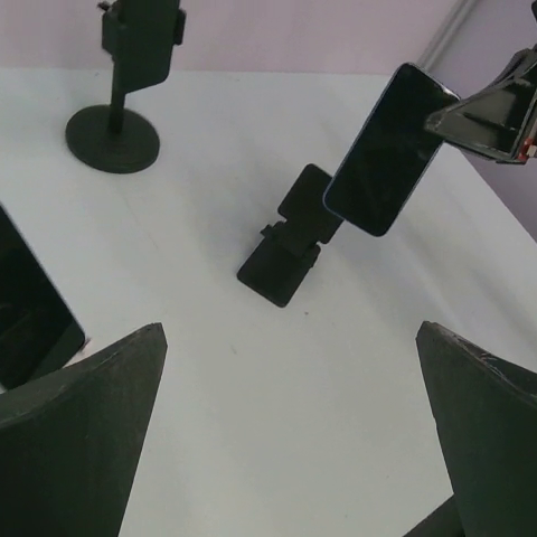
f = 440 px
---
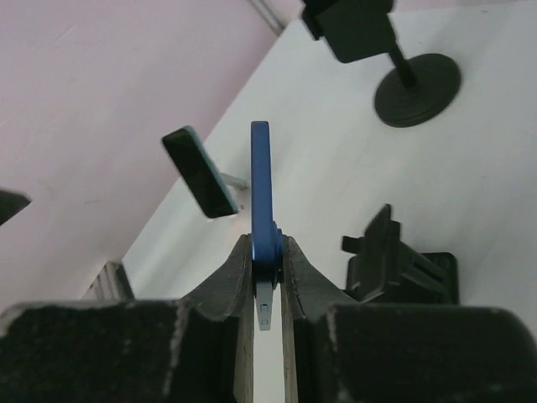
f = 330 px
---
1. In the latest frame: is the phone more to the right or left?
left
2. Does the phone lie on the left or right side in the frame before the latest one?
right
